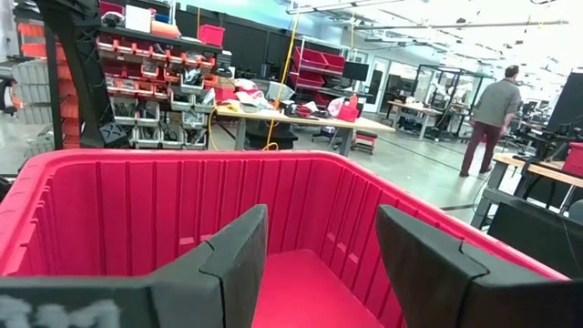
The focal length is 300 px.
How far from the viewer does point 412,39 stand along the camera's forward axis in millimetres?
5868

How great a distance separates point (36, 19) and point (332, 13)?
4772 mm

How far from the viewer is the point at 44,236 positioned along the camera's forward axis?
262 mm

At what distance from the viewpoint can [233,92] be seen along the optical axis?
9.222ft

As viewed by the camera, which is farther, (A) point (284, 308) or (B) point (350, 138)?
(B) point (350, 138)

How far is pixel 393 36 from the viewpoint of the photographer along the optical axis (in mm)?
5870

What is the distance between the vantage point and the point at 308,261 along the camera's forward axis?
22.31 inches

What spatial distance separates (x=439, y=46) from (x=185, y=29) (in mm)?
4821

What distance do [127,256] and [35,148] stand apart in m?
2.822

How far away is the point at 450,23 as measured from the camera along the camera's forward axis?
5592 mm

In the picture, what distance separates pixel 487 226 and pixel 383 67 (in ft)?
14.916

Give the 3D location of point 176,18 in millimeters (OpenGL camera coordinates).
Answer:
(-1771, 2218, -4412)

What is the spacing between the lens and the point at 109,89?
1999mm

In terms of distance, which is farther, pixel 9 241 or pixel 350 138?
pixel 350 138

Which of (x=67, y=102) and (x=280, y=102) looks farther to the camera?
(x=280, y=102)

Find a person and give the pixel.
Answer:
[492,114]

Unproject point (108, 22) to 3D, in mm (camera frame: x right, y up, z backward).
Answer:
(-1203, 932, -1895)

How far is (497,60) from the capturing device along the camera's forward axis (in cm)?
536.1
